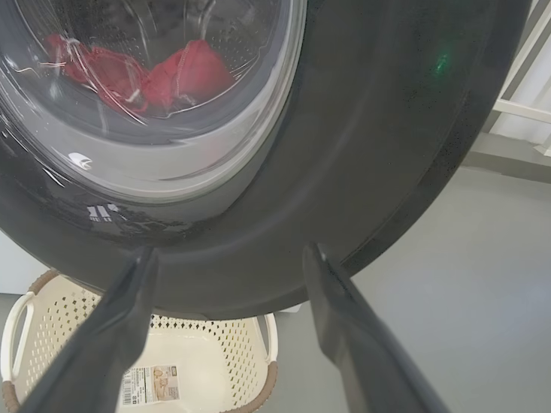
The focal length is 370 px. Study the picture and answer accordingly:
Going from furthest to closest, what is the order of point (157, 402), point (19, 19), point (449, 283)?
point (449, 283) → point (157, 402) → point (19, 19)

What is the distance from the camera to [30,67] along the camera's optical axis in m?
0.35

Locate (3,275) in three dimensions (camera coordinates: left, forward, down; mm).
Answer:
(380, 472, 98)

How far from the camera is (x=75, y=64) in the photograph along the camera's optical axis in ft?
1.27

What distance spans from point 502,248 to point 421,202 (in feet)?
3.08

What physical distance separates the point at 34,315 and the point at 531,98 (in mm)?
1599

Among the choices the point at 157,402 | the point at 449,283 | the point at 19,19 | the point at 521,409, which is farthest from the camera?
the point at 449,283

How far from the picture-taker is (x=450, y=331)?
2.340 feet

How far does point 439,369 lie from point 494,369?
0.11 meters

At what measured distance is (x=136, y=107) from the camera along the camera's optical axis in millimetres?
420

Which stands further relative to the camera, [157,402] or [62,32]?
[157,402]

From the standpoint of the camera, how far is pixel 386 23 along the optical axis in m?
0.17

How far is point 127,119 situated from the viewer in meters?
0.41

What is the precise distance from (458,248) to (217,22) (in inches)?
31.33

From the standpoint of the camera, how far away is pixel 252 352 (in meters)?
0.46

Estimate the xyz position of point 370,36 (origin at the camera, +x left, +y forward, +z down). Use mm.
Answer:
(-45, 179, -81)

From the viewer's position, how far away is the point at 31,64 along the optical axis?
0.35 meters

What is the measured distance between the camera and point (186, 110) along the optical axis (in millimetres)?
432

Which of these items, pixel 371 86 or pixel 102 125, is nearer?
pixel 371 86

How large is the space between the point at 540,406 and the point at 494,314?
0.604 ft

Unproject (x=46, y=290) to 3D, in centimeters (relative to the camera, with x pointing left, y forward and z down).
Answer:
(27.5, 41.3, 10.2)

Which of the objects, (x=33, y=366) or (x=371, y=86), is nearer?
(x=371, y=86)
